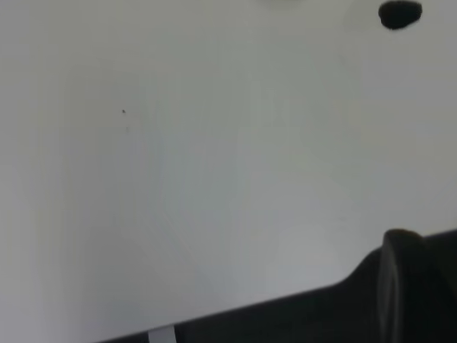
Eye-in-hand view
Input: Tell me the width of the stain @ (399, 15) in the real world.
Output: Approx. 0.050 meters
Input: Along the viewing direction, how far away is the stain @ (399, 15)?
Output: Approx. 0.634 meters
